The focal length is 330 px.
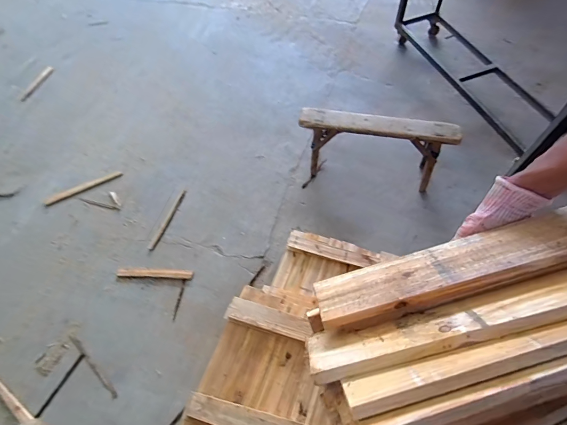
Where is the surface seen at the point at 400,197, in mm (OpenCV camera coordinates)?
(826, -107, 2316)

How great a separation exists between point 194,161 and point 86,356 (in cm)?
149.4

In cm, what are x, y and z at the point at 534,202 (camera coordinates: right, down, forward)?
(31.9, -1.3, 41.7)

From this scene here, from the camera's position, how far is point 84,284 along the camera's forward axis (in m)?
2.075

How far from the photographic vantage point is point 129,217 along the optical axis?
2383mm

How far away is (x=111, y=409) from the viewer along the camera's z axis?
1744 mm

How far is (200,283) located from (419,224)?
59.89 inches

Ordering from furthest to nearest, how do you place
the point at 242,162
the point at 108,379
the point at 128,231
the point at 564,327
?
the point at 242,162
the point at 128,231
the point at 108,379
the point at 564,327

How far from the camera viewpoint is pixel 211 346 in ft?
6.435

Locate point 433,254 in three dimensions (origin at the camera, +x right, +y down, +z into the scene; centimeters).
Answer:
(19.1, 5.4, 41.9)

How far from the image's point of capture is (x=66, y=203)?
248.2 cm

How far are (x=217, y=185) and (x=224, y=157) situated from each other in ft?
0.860

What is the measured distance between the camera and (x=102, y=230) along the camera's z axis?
7.619 ft

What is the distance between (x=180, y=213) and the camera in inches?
95.14

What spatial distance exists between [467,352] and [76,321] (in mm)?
2229

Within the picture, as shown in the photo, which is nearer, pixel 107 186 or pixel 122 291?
pixel 122 291

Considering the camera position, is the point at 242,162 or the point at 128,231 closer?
the point at 128,231

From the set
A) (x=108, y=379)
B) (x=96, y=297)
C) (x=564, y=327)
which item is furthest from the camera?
(x=96, y=297)

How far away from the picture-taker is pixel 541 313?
322 mm

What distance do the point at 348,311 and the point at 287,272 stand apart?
1.403 meters

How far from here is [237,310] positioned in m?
1.135

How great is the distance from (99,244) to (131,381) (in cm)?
94.0
